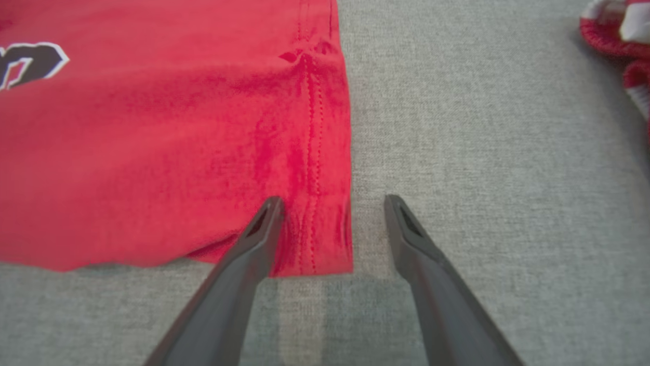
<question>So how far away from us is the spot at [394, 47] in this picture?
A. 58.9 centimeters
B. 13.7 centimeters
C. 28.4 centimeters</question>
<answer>B</answer>
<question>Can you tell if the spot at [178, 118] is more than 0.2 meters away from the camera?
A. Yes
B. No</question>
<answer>B</answer>
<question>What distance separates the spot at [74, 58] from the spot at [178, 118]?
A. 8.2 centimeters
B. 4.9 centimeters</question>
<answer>A</answer>
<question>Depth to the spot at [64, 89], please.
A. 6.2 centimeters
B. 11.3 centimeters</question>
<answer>B</answer>
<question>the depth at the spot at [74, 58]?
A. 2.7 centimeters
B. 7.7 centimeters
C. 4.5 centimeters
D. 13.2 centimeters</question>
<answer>D</answer>
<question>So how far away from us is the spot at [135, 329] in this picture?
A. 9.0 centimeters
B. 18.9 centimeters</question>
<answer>A</answer>
